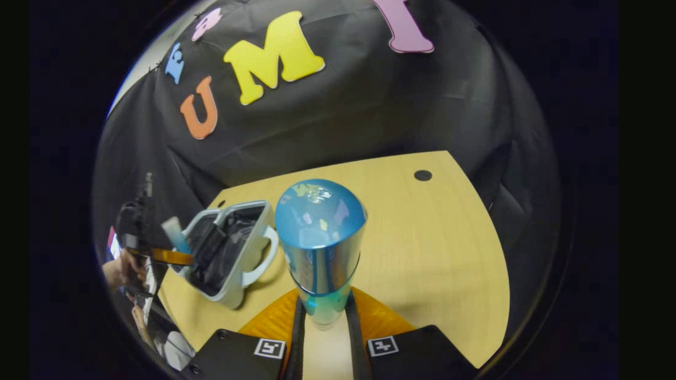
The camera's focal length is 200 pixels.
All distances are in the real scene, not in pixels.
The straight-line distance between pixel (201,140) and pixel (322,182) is 988 millimetres.
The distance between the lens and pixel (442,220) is 381 millimetres.
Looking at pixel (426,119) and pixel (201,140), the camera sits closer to pixel (426,119).
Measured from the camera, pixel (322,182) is 82 millimetres away.
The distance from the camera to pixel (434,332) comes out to 61 millimetres.
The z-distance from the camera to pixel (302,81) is 523 millimetres.
